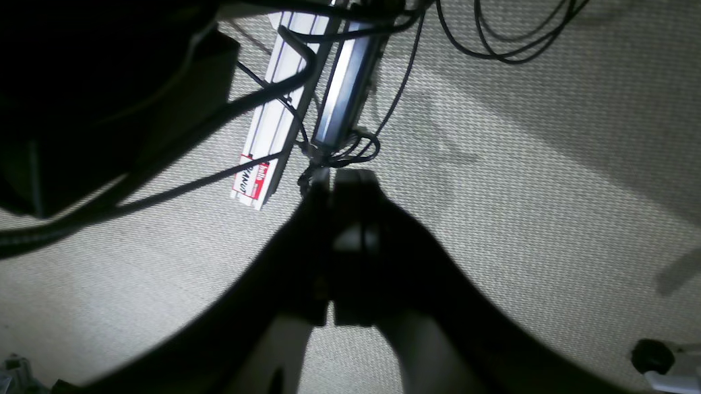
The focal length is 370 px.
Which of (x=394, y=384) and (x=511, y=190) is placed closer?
(x=511, y=190)

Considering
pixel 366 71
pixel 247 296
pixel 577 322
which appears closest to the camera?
pixel 247 296

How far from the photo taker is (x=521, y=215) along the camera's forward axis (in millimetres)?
686

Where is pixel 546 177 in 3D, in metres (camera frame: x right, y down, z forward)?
(0.343, -0.034, 0.646)

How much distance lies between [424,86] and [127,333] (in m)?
1.03

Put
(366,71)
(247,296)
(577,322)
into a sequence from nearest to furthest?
1. (247,296)
2. (366,71)
3. (577,322)

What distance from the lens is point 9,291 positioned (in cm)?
102.5

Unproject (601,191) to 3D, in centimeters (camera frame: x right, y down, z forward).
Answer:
(43.7, -0.9, 64.1)

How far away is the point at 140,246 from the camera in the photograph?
853 mm

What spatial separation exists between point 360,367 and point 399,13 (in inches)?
32.18

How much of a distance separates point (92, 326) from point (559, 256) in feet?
3.98

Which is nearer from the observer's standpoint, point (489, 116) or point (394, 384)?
point (489, 116)

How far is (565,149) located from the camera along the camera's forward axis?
0.62 meters

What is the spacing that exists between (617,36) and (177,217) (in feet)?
2.78

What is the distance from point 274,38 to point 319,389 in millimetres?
903

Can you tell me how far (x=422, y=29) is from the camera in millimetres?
574

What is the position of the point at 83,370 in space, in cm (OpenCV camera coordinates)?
(-85.8, 55.6, 116.3)

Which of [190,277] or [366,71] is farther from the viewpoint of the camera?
[190,277]

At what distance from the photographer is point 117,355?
1.09 m

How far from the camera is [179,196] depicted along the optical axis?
0.77 meters

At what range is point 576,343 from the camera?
0.81 m

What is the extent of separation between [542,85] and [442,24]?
0.18 m

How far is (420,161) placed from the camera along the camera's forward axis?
0.67m
